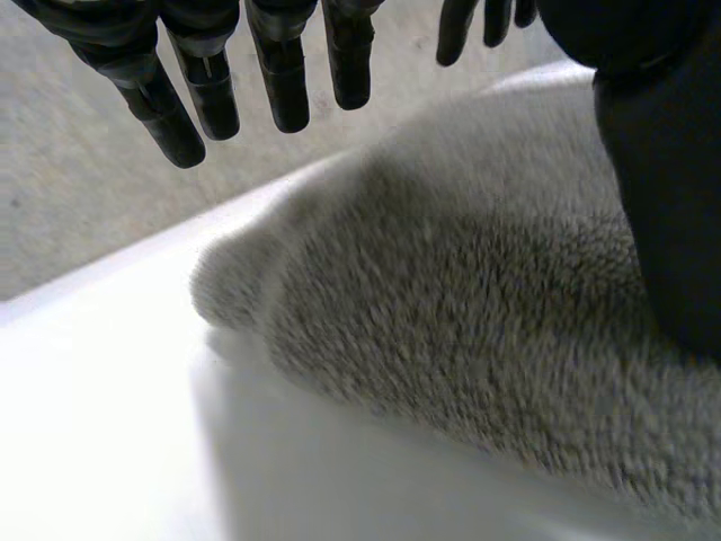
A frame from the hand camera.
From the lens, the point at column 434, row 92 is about 0.763m away.
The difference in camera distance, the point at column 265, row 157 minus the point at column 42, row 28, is 0.150m.
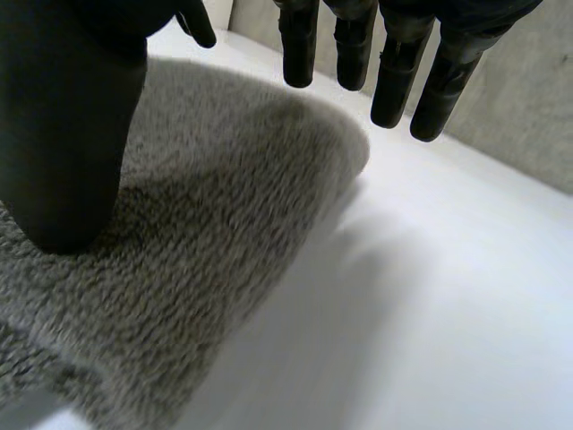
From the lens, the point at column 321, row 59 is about 0.709m away.
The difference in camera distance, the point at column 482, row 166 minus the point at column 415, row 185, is 0.146m.
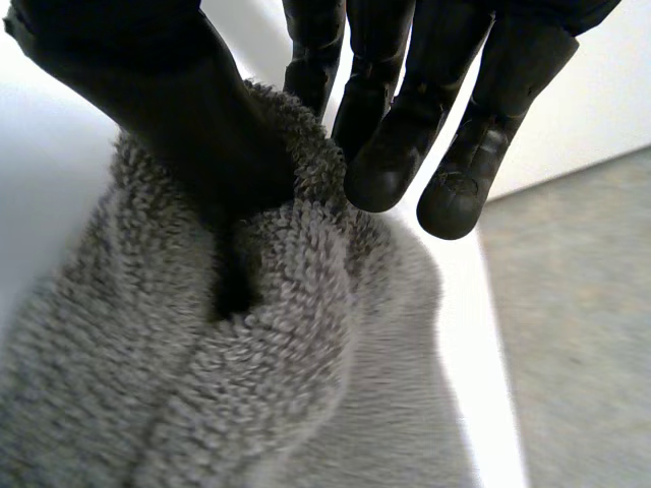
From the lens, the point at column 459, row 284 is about 0.550m away.
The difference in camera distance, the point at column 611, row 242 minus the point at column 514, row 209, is -0.151m.
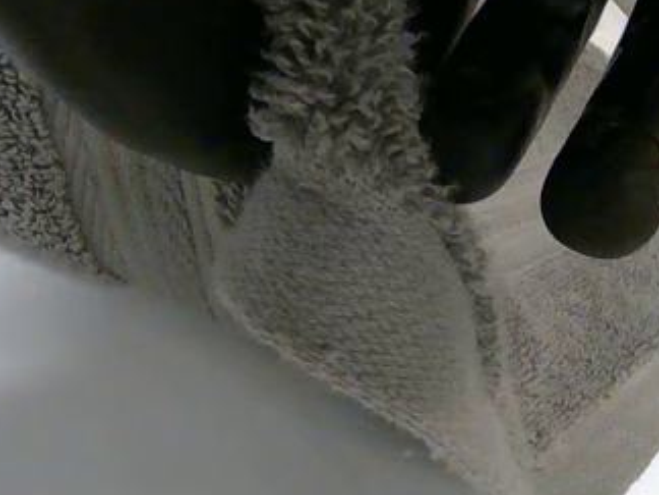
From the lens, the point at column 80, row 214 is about 0.155m away.
